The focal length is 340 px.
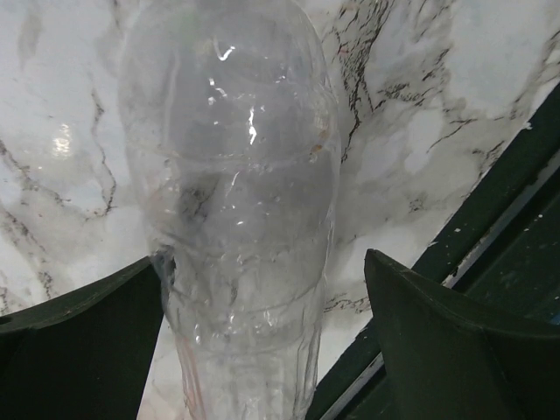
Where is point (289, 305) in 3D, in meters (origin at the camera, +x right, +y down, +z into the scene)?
(0.003, 0.044, 0.163)

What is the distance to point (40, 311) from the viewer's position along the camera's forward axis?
8.2cm

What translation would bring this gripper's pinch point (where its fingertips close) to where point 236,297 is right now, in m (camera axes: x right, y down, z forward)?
(-0.014, 0.018, 0.004)

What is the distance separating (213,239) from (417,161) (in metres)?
0.09

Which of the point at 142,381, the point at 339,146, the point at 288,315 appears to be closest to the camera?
the point at 142,381

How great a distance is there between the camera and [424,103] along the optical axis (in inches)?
5.15

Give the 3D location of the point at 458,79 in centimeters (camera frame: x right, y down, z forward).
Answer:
(6.6, -5.0, 12.6)

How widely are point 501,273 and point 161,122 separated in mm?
183

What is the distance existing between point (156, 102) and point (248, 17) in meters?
0.04

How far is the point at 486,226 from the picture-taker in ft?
0.56

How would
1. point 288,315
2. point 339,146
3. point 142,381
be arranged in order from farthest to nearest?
point 288,315 → point 339,146 → point 142,381

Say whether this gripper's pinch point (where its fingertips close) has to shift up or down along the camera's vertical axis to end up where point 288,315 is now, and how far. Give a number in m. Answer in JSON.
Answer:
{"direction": "down", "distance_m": 0.030}

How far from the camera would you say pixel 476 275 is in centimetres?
18.4

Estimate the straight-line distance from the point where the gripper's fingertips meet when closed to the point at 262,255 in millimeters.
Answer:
3

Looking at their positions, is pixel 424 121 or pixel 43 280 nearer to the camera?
pixel 424 121

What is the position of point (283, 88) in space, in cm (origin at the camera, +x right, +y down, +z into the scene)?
(0.1, -4.5, 12.2)

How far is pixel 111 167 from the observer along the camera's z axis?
0.14 m

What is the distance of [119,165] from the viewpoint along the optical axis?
14.2 centimetres

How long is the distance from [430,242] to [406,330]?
3.07 inches

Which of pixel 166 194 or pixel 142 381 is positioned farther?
pixel 166 194

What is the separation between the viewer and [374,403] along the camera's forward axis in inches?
9.52

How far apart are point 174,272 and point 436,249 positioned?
128 mm

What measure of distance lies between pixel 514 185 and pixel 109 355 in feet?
0.58

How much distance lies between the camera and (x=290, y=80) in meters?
0.12

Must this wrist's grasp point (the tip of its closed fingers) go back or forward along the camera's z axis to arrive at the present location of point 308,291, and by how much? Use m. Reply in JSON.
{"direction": "forward", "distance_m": 0.018}

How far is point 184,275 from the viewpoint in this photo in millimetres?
149
